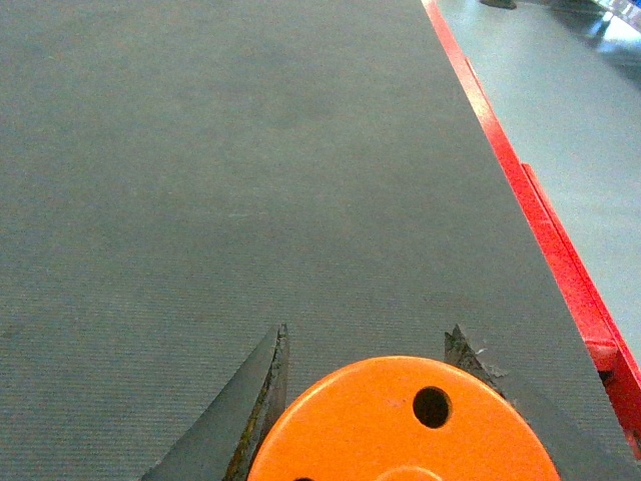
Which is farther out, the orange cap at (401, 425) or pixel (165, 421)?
pixel (165, 421)
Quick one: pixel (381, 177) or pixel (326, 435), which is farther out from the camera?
pixel (381, 177)
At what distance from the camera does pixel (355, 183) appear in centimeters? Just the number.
39.0
